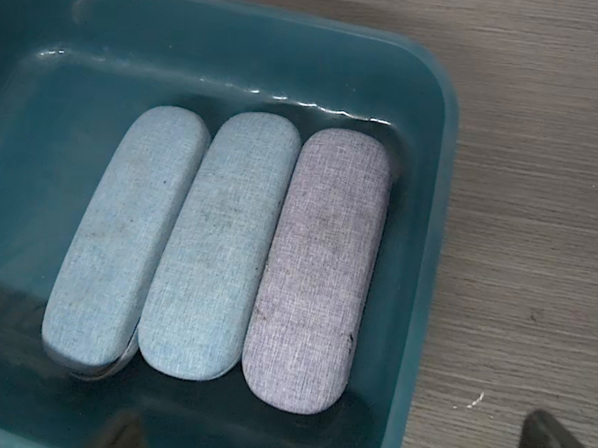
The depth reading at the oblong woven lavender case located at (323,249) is 10.4 in.
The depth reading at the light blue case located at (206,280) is 10.3 in.
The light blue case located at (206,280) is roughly 2.3 in across.
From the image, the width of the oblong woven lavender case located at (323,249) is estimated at 2.3 in.
